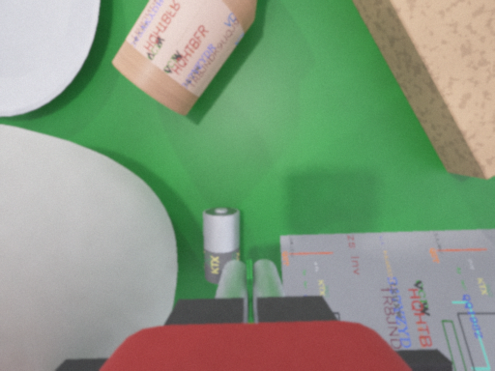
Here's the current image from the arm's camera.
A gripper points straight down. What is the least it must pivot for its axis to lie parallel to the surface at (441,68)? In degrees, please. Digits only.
90

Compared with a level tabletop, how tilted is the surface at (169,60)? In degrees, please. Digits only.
24

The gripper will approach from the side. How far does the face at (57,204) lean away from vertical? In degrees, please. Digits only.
3

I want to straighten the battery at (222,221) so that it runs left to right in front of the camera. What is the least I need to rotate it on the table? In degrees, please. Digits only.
90

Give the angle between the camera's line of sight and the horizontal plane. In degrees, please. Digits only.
79

